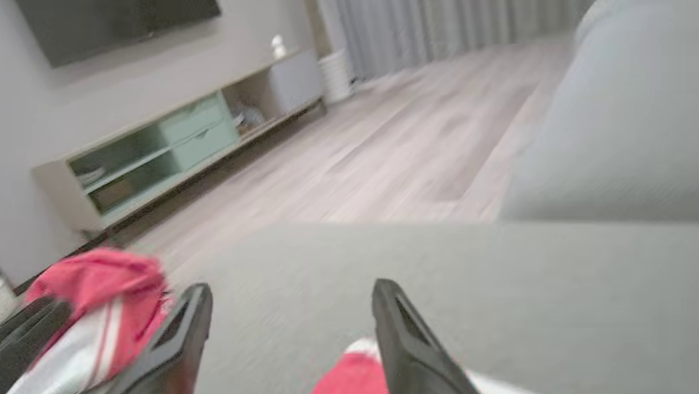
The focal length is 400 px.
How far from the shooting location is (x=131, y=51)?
2.322 metres

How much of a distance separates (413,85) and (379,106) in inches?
17.16

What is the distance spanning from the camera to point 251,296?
40.4 centimetres

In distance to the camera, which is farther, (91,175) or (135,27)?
(135,27)

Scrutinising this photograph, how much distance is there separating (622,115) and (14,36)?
7.919ft

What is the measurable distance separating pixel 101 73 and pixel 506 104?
2112 millimetres

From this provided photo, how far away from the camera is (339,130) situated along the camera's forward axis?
2.671 m

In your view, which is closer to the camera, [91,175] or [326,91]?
[91,175]

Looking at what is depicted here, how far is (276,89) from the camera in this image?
9.145 ft

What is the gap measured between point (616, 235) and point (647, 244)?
2.4 cm

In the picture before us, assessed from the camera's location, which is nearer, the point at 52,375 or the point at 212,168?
the point at 52,375

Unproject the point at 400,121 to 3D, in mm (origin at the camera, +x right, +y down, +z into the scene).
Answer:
(270, -406, 2380)

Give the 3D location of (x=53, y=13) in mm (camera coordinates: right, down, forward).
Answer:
(-1461, -924, 1908)

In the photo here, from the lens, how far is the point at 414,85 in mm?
3171

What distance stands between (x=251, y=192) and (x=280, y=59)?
1176 millimetres

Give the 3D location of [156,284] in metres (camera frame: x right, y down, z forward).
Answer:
(-0.216, 0.096, 0.411)

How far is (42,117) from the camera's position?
6.186 ft

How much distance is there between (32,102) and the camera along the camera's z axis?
1.856 m

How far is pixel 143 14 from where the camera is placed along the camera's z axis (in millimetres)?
2311

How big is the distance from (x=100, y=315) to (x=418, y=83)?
3064mm

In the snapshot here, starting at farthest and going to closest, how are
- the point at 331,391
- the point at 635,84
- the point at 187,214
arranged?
1. the point at 187,214
2. the point at 635,84
3. the point at 331,391

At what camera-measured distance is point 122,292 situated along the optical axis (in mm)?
379

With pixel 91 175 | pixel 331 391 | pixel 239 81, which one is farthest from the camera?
pixel 239 81
